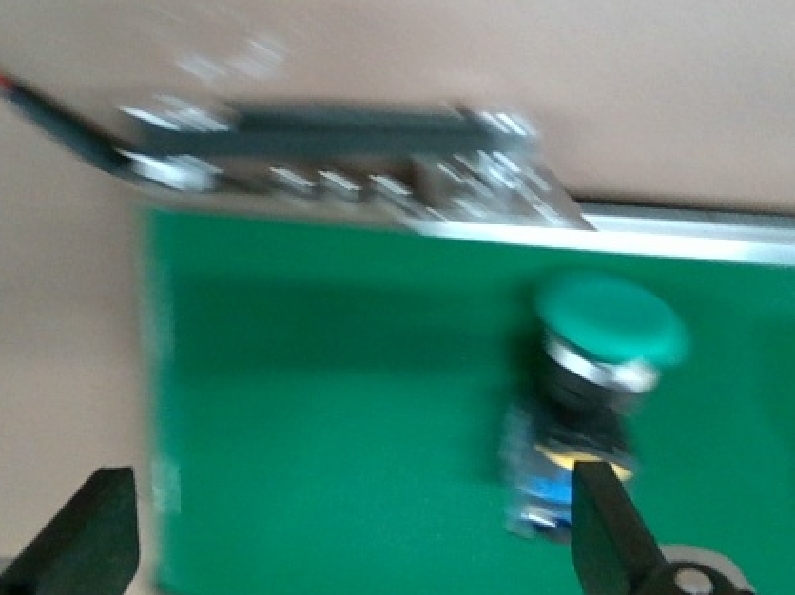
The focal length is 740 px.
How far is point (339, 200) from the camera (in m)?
0.22
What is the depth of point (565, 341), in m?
0.22
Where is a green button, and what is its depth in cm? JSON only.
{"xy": [613, 318], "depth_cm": 22.2}
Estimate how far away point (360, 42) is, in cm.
26.5
